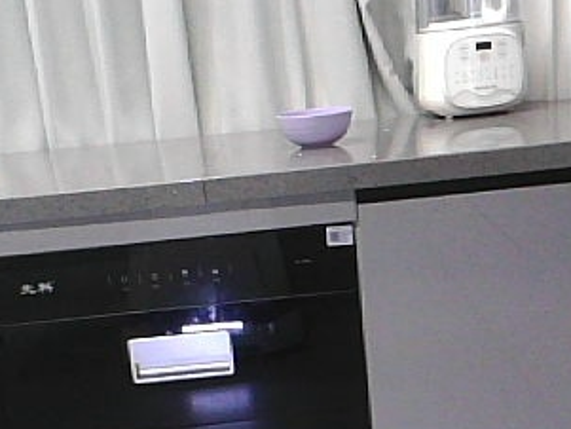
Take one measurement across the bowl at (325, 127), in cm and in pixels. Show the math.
Real span ≈ 11.7 cm
Endpoints: (282, 131), (350, 125)
Span in the image = √((350 - 282)² + (131 - 125)²) = 68 px
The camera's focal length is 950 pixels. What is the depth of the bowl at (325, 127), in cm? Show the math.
Depth = focal length · real span / span in the image = 950 · 11.7 / 68 = 163.5 cm
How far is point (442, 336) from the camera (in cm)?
153.3
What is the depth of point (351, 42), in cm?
198.8
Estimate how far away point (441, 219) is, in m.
1.467
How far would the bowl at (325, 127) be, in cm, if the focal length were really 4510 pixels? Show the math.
Depth = focal length · real span / span in the image = 4510 · 11.7 / 68 = 776.0 cm
